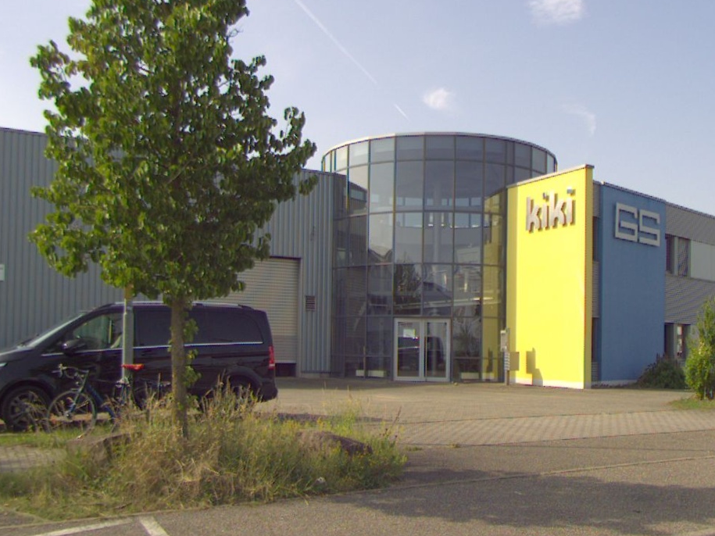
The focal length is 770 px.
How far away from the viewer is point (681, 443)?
33.0 ft

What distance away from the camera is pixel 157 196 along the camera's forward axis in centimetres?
735

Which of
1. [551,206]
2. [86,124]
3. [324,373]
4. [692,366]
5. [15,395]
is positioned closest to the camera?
[86,124]

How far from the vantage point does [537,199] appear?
27.1 meters

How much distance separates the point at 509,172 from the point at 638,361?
836 centimetres

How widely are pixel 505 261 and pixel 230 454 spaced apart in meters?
22.1

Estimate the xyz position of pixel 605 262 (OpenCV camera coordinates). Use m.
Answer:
(8.70, -0.16, 26.56)

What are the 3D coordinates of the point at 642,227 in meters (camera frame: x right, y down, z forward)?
(10.70, -1.45, 28.48)

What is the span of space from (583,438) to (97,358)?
7.31 metres

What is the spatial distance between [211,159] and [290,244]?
76.2 ft

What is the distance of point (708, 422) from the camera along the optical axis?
12529 millimetres

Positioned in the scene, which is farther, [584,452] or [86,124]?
[584,452]

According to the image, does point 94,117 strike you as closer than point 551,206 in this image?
Yes

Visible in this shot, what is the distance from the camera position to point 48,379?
1013 centimetres

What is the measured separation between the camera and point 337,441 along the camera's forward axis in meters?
7.93

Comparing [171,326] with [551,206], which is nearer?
[171,326]

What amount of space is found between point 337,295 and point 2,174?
1245cm

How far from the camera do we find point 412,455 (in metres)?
9.00

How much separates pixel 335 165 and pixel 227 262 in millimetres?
23293

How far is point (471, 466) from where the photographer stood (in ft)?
27.7

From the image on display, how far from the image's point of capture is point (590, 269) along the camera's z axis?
26105mm

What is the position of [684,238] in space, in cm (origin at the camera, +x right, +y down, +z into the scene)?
(1348, -115, 3114)

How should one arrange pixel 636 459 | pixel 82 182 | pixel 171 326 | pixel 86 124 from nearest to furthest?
pixel 86 124, pixel 171 326, pixel 82 182, pixel 636 459
